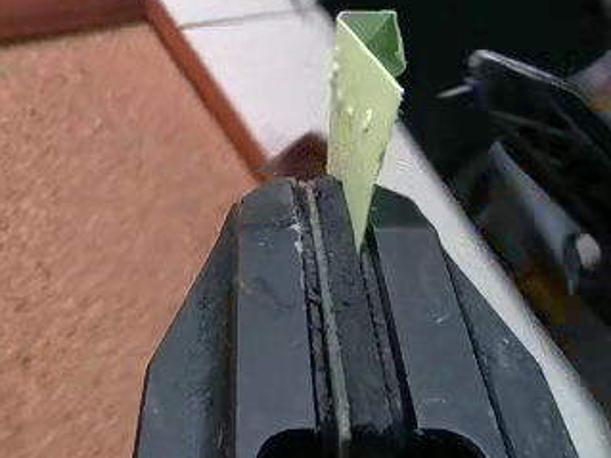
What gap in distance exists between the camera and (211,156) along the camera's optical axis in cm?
27.2

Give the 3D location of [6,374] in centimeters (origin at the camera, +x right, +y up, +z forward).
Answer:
(-5.9, -2.9, 14.8)

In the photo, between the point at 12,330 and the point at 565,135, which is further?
the point at 565,135

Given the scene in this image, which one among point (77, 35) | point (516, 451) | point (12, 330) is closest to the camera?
point (516, 451)

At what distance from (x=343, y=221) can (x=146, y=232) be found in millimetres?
141

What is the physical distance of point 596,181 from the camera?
0.214m

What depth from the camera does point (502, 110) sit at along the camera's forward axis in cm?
21.3

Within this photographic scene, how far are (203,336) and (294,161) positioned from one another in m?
0.273

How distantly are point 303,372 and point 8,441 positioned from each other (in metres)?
0.099

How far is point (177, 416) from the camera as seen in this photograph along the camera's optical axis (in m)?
0.064

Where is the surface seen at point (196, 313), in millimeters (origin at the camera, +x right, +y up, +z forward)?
(-11, -8, 74)

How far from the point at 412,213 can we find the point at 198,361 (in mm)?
29

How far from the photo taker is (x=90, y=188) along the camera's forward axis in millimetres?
201

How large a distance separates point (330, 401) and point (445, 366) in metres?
0.010

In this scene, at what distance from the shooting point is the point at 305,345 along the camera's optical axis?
66 millimetres

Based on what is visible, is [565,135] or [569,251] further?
[569,251]

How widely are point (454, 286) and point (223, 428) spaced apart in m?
0.027

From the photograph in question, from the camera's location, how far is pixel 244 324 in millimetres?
67

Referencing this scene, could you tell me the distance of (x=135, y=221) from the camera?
0.690 ft

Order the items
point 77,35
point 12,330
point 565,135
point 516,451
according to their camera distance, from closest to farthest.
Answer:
point 516,451
point 12,330
point 565,135
point 77,35

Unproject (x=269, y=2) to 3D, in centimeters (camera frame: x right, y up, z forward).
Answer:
(-2.5, 15.3, 49.9)

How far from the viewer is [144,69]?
263mm
